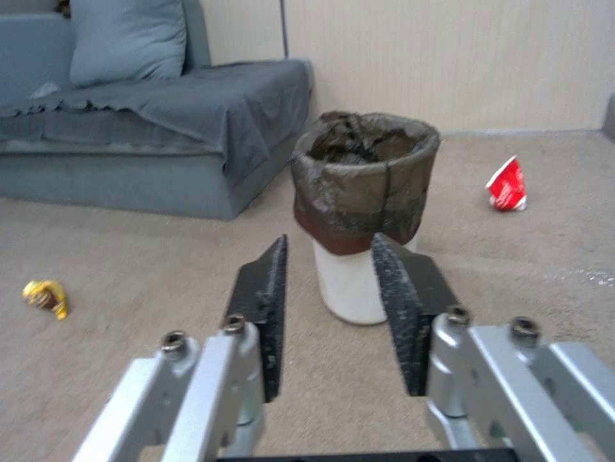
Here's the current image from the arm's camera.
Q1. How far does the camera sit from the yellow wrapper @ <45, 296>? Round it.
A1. 72 cm

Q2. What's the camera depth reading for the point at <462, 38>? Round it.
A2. 123 cm

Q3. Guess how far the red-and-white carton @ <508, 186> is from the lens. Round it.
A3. 86 cm

